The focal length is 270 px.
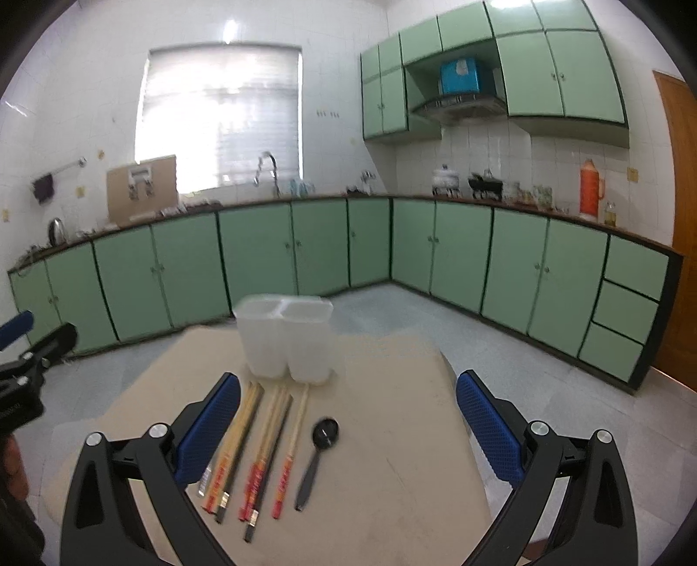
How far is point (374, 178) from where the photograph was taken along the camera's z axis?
2567mm

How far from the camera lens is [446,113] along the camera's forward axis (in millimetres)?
1645

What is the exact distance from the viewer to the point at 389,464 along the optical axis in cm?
27.1

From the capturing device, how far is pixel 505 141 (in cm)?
156.9

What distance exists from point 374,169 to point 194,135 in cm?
179.0

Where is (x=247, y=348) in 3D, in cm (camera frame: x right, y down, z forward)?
(-16.3, 8.3, 40.4)

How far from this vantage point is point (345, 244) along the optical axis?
201.1 centimetres

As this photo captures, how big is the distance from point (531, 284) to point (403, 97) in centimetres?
178.0

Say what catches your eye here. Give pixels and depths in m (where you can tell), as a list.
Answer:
- wooden door (682, 218)
- orange flask (590, 185)
- dark spoon (316, 457): 0.281 m
- white two-compartment utensil holder (285, 340): 0.389 m
- beige table (392, 427): 0.327 m

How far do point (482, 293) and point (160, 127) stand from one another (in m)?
2.69

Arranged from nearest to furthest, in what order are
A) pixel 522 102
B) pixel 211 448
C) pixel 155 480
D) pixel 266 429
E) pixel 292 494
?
pixel 155 480
pixel 211 448
pixel 292 494
pixel 266 429
pixel 522 102

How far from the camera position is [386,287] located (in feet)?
7.56

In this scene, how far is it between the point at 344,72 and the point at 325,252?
1.97 m

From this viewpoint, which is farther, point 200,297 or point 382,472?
point 200,297

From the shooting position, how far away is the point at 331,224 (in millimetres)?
1883

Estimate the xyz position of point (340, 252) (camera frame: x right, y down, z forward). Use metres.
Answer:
(-0.064, -0.332, 2.001)

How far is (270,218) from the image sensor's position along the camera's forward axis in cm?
162.3

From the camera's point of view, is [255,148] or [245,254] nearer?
[245,254]
